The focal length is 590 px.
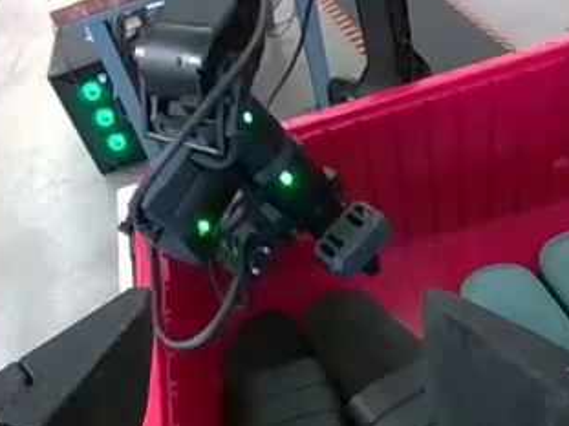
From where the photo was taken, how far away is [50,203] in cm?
231.0

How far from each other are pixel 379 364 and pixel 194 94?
10.48 inches

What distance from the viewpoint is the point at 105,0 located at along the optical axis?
150.4cm

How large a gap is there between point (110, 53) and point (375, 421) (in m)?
1.468

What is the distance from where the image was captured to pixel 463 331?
90 mm

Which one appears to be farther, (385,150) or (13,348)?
(13,348)

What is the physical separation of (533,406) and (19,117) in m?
3.121

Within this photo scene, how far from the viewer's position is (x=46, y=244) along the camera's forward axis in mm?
2144

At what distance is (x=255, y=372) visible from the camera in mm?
519

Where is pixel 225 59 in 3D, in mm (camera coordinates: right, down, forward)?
(-40, -102, 393)

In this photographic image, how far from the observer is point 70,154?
2.527 m

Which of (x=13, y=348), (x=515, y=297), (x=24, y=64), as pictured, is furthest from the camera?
(x=24, y=64)

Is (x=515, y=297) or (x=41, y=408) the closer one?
(x=41, y=408)

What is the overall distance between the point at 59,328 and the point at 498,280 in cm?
157.9

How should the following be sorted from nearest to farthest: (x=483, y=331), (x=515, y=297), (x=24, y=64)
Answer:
(x=483, y=331), (x=515, y=297), (x=24, y=64)

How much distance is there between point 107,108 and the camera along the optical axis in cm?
214.5

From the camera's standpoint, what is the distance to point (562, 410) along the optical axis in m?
0.069

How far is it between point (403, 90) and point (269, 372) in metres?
0.291

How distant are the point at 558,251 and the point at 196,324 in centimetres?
37.1

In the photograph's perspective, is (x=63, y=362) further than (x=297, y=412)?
No

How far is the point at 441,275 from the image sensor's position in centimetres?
64.8

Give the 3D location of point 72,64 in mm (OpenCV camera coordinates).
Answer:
(-746, -520, 2029)

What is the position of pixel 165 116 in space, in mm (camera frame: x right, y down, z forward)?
(-83, -67, 407)
